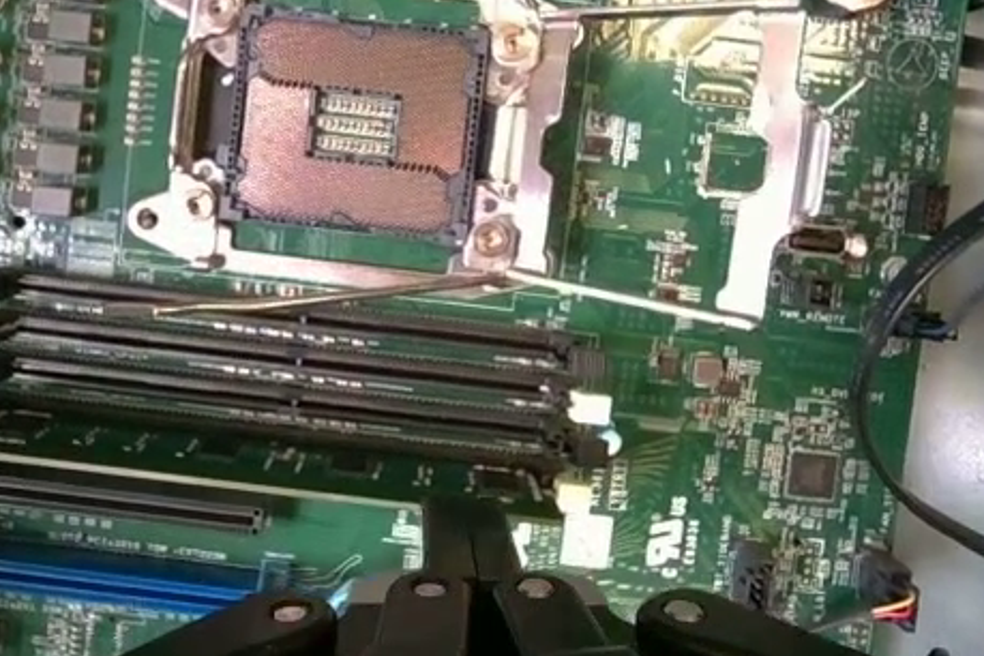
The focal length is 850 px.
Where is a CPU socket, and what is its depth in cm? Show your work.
Position in the image: (391, 129)
Edge pixels: (174, 105), (540, 145)
Apparent span = sqrt((540 - 174)^2 + (145 - 105)^2) = 368 px
Real span ≈ 8.6 cm
Distance = focal length * real span / apparent span = 850 * 8.6 / 368 = 19.9 cm
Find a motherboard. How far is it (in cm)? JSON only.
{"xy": [481, 146], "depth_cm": 20.3}
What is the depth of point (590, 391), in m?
0.188
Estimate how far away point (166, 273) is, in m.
0.205
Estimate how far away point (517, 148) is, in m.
0.195
